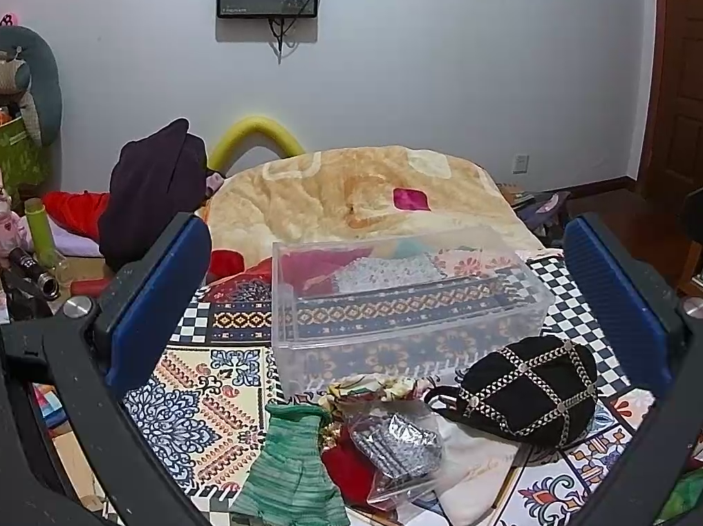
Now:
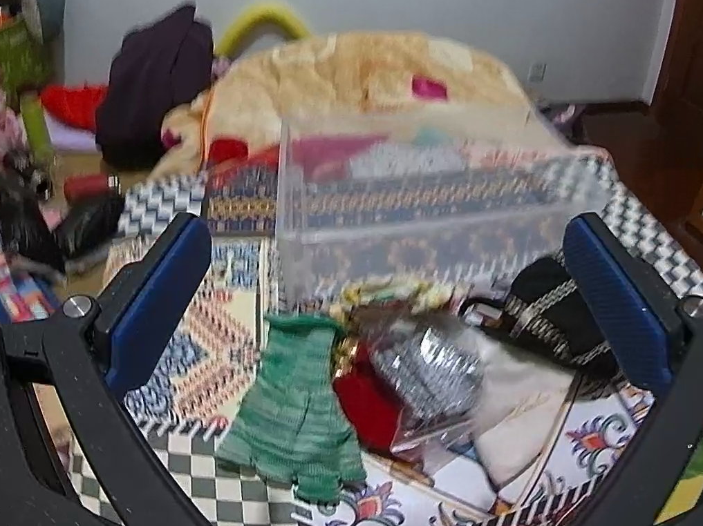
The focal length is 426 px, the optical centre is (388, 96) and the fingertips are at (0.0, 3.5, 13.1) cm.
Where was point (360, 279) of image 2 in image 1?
[343, 378]
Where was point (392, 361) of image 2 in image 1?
[367, 438]
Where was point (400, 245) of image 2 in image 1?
[377, 349]
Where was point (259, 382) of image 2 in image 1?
[263, 455]
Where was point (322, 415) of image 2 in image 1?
[313, 478]
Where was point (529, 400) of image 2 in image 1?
[481, 465]
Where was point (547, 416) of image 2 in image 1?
[497, 478]
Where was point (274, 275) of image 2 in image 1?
[272, 375]
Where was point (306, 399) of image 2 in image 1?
[300, 467]
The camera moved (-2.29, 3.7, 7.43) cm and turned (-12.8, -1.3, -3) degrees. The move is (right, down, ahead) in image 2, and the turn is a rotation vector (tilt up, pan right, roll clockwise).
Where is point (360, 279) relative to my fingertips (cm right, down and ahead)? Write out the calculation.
Same point in image 1: (343, 378)
Lens distortion: too large to triangulate
Depth by eye ≈ 28.7 cm
Right of the camera ≈ -2.0 cm
Down from the camera ≈ 13.3 cm
From the fingertips = (right, down, depth) - fingertips = (-2.0, 13.3, 28.7) - (0.0, 3.5, 13.1) = (-2.0, 9.8, 15.6) cm
Would closing now pinch that exact spot? no
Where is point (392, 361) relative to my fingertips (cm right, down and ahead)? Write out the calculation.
Same point in image 1: (367, 438)
Lens distortion: too large to triangulate
Depth by eye ≈ 21.4 cm
Right of the camera ≈ 0.3 cm
Down from the camera ≈ 15.5 cm
From the fingertips = (right, down, depth) - fingertips = (0.3, 15.5, 21.4) - (0.0, 3.5, 13.1) = (0.3, 12.0, 8.3) cm
Would closing now pinch that exact spot? no
